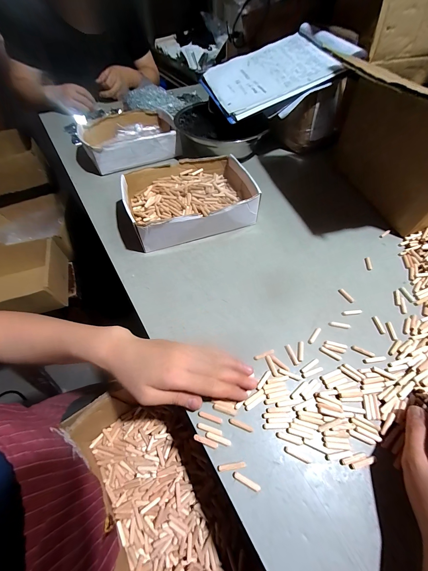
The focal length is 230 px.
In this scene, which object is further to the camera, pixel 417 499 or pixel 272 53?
pixel 272 53

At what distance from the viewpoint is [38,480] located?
194 mm

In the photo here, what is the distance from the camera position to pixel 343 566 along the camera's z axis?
7.92 inches

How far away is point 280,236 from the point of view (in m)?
0.47

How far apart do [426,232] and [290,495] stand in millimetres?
509

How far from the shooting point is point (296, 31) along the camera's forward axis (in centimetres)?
62.9

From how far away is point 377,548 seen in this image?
20.9 cm

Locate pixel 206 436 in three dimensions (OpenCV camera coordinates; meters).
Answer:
(-0.009, 0.181, 0.269)

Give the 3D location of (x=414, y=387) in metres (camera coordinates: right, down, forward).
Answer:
(0.265, 0.135, 0.293)

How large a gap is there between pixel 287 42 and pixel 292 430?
2.825 feet

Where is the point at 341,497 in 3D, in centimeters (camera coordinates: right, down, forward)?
(13.6, 22.6, 23.1)

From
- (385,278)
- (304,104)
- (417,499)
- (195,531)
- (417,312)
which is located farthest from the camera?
(304,104)

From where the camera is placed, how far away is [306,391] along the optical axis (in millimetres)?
294

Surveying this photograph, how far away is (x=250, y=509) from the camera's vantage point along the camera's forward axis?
8.96 inches

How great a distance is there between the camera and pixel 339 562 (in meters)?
0.20

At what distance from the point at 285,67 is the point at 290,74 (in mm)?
30

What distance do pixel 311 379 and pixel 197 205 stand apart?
382mm

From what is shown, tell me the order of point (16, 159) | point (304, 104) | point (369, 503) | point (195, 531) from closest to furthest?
point (369, 503) < point (195, 531) < point (304, 104) < point (16, 159)

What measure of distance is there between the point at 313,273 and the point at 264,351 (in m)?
0.18

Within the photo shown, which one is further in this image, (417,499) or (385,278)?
(385,278)

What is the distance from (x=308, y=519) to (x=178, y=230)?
1.403ft

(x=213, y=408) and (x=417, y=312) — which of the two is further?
(x=417, y=312)

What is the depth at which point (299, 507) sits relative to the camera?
0.745 ft
